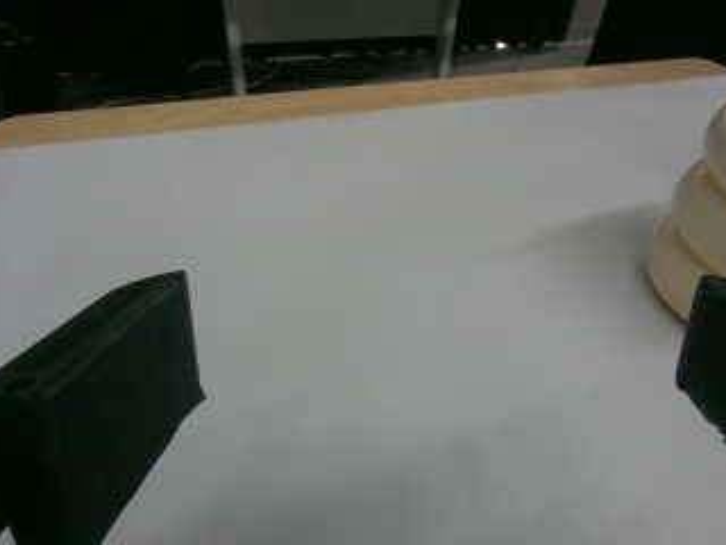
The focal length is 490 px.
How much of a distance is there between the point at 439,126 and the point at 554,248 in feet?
0.516

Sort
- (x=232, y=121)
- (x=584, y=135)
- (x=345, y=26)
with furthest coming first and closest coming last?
(x=345, y=26) → (x=232, y=121) → (x=584, y=135)

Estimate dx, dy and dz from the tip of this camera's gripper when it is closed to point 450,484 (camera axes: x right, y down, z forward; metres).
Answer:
(0.016, 0.069, 0.063)

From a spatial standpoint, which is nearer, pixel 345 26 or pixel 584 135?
pixel 584 135

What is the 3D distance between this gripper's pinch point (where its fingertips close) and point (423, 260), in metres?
0.155

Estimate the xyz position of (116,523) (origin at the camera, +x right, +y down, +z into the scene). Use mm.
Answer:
(-80, 82, 164)

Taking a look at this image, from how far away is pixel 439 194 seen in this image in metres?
0.314

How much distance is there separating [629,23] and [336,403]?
1454 millimetres

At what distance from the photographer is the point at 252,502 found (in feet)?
0.555

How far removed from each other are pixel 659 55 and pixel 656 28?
0.065m

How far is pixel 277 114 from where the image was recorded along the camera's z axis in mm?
428

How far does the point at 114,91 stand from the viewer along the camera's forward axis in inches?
70.26

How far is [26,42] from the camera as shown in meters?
1.431

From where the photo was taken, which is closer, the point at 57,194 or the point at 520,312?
the point at 520,312

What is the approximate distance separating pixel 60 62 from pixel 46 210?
70.41 inches

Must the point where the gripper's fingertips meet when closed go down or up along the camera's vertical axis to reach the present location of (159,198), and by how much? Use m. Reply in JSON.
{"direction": "up", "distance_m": 0.051}

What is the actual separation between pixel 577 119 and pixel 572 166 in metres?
0.088

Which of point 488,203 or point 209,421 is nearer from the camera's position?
point 209,421

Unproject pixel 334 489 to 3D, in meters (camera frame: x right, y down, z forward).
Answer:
(-0.010, 0.076, 0.173)

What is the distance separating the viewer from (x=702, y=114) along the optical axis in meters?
0.435

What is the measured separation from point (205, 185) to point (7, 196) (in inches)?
4.24

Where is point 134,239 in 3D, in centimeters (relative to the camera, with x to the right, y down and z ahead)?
(-12.1, -1.7, 26.8)

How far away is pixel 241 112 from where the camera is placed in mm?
429

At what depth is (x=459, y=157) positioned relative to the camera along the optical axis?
35.0 centimetres

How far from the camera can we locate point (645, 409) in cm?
20.0

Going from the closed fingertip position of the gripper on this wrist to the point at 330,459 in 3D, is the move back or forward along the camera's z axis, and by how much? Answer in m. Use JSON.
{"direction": "forward", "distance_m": 0.068}

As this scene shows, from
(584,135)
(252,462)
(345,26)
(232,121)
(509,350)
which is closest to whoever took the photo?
(252,462)
